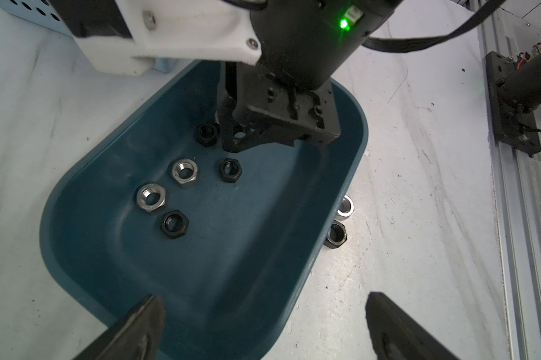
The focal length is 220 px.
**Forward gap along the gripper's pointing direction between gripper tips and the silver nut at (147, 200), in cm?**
10.2cm.

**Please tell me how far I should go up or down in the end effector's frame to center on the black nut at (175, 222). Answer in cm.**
Down by 3.3cm.

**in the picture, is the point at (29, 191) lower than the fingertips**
No.

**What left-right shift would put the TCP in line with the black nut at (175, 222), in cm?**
Left by 7.1cm.

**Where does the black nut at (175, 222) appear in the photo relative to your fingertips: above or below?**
Above.

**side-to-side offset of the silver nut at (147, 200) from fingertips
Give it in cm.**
Left by 9.6cm.

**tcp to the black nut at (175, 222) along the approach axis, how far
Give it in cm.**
9.3cm.

